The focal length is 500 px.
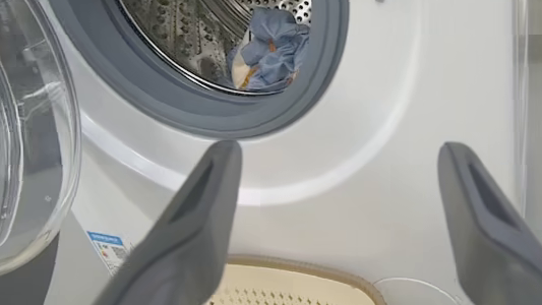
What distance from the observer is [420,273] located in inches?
20.13

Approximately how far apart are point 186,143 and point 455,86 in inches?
12.01

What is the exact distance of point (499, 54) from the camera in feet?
1.109

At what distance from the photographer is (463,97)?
14.61 inches

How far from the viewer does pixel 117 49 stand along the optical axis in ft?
1.807

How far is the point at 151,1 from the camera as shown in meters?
0.697

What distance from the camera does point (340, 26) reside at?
402 mm

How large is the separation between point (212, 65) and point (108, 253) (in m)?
0.294

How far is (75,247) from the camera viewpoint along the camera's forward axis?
90.4 cm

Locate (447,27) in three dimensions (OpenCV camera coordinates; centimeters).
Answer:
(12.8, -8.9, 34.3)

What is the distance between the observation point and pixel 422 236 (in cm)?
48.0

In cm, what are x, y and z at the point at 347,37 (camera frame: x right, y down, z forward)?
(6.3, -9.5, 40.3)

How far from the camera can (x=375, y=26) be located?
0.386m

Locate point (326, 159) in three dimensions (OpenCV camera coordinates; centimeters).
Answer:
(5.5, 0.7, 49.5)

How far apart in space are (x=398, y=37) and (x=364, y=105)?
0.252 feet

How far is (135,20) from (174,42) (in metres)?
0.131
